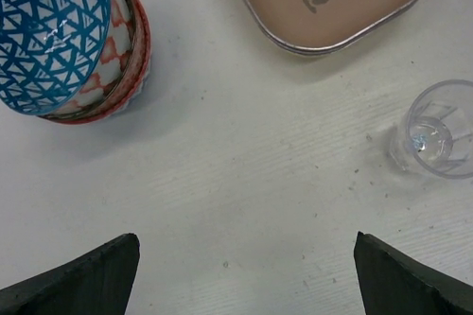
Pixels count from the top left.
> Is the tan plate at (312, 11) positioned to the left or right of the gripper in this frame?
right
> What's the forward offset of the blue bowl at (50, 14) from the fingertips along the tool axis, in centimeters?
21.3
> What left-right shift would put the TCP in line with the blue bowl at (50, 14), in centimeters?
left 15.4
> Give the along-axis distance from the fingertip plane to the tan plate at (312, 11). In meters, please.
0.236
